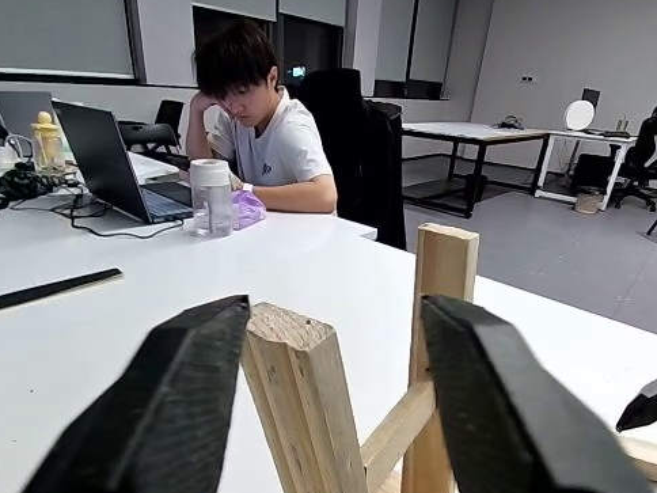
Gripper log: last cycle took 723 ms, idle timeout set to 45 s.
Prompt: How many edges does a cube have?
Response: 12 edges

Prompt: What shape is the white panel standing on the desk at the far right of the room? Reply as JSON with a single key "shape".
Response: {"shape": "round"}

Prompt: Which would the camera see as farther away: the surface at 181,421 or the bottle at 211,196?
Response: the bottle at 211,196

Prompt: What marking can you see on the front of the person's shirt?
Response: There's a small dark logo on the chest.

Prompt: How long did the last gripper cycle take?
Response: 723 ms

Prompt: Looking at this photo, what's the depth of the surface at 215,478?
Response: around 7.3 cm

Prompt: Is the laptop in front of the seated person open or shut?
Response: The laptop is open.

